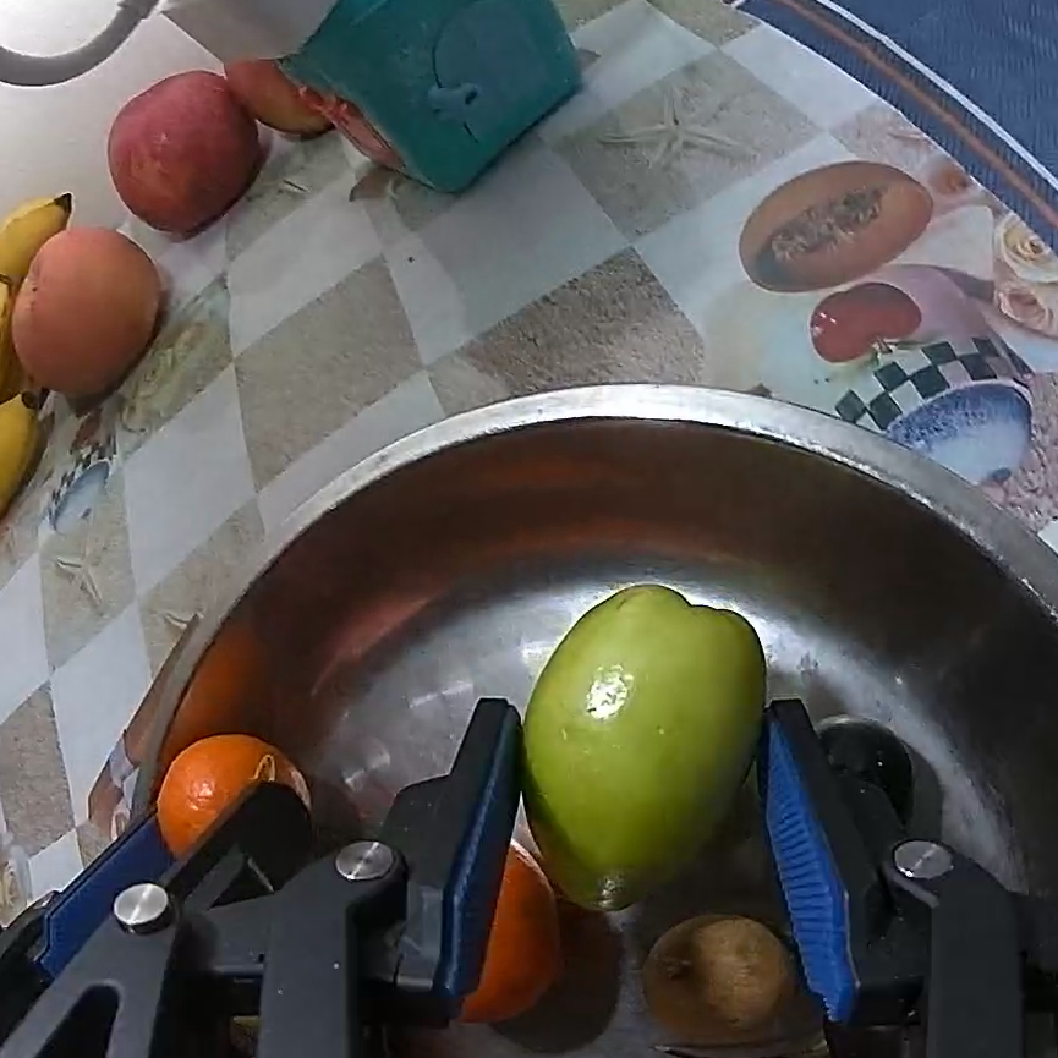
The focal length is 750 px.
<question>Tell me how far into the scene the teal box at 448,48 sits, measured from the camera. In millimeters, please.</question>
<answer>185</answer>
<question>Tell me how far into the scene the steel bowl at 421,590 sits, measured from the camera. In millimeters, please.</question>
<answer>172</answer>
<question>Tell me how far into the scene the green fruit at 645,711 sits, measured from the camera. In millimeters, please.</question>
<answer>108</answer>
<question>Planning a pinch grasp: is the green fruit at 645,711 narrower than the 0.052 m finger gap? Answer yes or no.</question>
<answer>Yes</answer>
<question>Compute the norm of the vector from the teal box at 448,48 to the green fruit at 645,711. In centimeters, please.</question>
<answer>19.4</answer>
